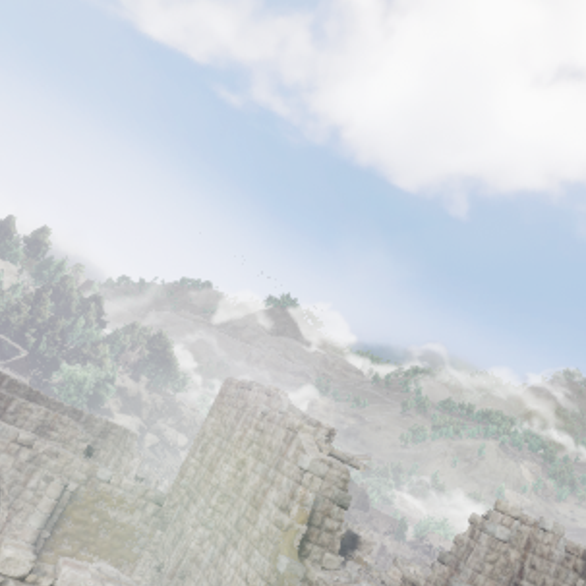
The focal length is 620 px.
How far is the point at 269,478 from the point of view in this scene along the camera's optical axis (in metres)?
21.1

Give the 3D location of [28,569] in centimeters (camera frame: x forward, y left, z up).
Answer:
(1236, 520, -558)

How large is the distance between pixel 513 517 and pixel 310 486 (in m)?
8.60

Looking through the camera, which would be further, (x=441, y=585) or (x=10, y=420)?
(x=10, y=420)

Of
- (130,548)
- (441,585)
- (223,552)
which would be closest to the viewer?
(223,552)

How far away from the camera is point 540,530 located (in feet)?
71.5

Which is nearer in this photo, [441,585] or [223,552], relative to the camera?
[223,552]

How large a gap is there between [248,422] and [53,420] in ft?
36.3

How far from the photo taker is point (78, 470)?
85.8ft

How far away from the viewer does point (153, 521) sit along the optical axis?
1071 inches

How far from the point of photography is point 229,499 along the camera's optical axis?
22924 mm

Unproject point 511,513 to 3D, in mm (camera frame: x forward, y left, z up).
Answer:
(22190, -8196, -8388)

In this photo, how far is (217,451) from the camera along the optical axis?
87.4 ft

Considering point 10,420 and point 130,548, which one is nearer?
point 130,548

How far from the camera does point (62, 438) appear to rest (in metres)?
29.7

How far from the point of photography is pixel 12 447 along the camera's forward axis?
25.3 m

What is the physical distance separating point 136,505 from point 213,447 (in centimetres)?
410

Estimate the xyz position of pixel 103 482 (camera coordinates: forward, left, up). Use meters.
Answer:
(26.52, 7.95, -8.29)

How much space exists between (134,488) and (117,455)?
1145 cm

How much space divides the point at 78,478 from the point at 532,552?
1831cm

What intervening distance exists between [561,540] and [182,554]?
44.8 ft

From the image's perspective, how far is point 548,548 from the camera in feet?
69.3

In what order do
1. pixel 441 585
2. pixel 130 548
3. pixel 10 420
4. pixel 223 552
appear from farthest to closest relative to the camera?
1. pixel 10 420
2. pixel 130 548
3. pixel 441 585
4. pixel 223 552
